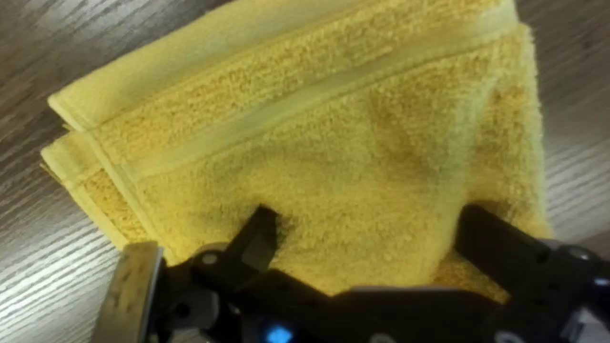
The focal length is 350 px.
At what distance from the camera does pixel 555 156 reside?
14.8 cm

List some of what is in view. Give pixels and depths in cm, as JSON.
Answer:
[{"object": "yellow towel", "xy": [328, 157], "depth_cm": 13.2}]

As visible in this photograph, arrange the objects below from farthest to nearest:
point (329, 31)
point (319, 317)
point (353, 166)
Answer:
point (353, 166), point (329, 31), point (319, 317)

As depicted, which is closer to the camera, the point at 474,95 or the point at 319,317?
the point at 319,317

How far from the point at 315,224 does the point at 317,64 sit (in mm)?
63

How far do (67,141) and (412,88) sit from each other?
0.13m

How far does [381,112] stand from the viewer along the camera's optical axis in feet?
0.41

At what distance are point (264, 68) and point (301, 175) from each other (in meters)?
0.04

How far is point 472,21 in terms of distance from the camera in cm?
11.1

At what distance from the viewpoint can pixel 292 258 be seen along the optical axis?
0.15 meters

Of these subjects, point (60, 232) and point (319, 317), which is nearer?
point (319, 317)

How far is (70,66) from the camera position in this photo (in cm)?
13.2

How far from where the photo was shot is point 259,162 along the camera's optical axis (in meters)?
0.14

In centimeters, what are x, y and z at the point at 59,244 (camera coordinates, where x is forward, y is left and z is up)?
(16.6, 11.6, -3.4)

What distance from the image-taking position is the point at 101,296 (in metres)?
0.18

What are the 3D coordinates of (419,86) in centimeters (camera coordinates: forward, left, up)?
(11.9, -3.9, 2.9)

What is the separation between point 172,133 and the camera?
0.13m
